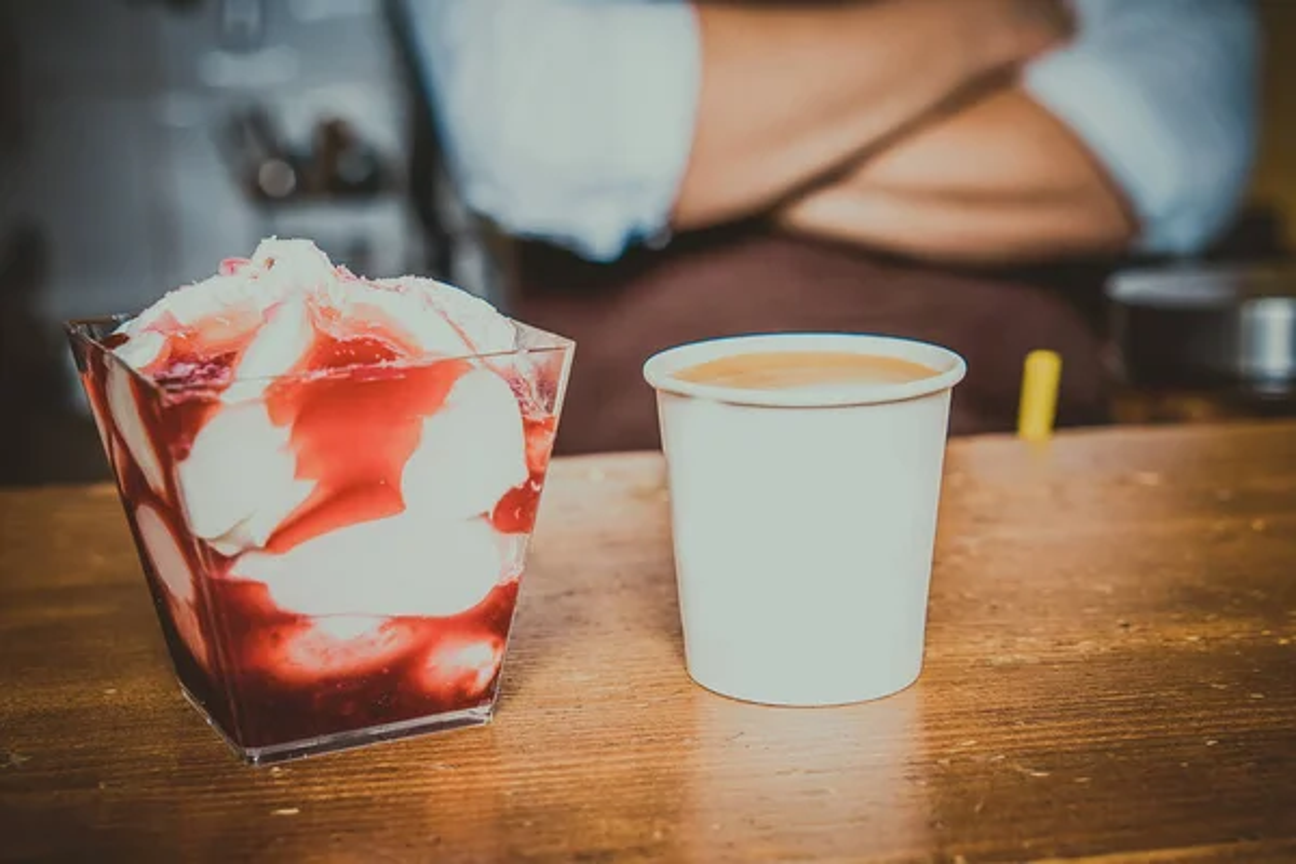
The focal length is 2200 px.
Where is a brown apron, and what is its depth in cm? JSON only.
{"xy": [800, 301], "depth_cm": 95.8}
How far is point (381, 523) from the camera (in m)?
0.398
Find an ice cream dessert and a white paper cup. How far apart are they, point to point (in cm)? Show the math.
Ice cream dessert: pixel (327, 491), depth: about 39.3 cm
White paper cup: pixel (804, 519), depth: about 41.1 cm
Difference across the image: about 8.7 cm
Depth difference = 41.1 - 39.3 = 1.8 cm
Total distance = sqrt(difference across the image^2 + depth difference^2) = sqrt(8.7^2 + 1.8^2) = 8.9 cm
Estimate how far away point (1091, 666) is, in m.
0.432
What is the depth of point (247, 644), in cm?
39.6
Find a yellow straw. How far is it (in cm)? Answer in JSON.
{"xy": [1040, 396], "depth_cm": 59.7}
